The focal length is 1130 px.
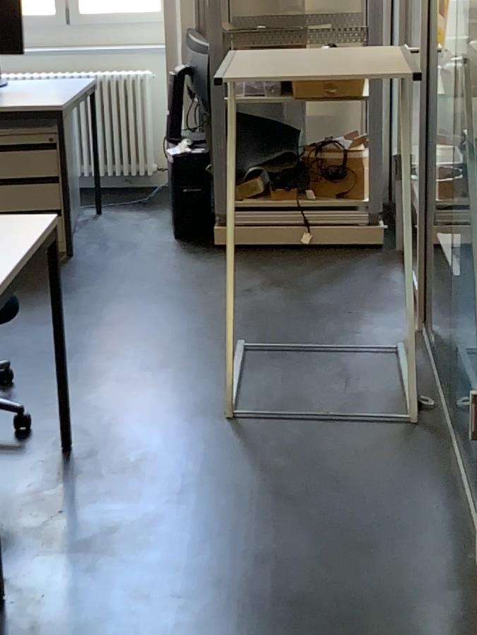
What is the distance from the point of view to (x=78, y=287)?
4.88m

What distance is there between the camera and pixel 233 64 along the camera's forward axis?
3215 mm

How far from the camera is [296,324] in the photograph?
14.5 feet

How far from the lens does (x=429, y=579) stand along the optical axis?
2.81m

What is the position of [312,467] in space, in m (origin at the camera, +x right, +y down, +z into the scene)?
(0.21, 0.43, 3.35)

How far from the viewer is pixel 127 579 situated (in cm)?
282

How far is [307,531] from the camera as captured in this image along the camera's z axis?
119 inches

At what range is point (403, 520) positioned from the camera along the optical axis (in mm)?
3067

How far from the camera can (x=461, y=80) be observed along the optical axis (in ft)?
11.8

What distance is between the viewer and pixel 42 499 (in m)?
3.18

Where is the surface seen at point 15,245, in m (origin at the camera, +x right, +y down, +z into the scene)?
(-0.59, -0.19, 2.96)
